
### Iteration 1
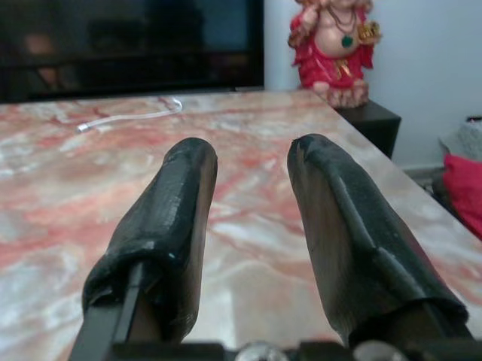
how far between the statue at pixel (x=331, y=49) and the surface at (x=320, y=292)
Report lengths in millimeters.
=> ~980 millimetres.

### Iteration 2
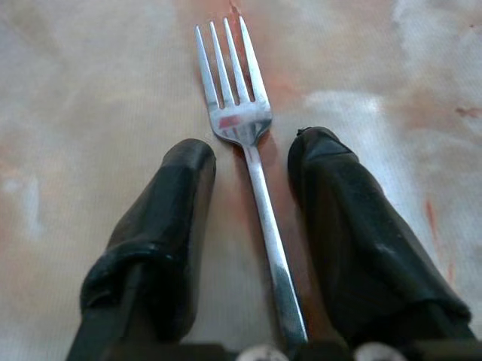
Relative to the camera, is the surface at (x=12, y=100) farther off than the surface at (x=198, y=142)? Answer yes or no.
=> Yes.
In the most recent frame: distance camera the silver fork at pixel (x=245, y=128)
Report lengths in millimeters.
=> ~111 millimetres.
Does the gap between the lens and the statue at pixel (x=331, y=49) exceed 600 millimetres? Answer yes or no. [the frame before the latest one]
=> Yes.
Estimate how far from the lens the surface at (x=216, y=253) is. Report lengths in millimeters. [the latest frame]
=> ~92 millimetres.
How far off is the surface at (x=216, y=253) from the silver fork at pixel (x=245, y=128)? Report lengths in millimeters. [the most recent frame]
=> ~46 millimetres.
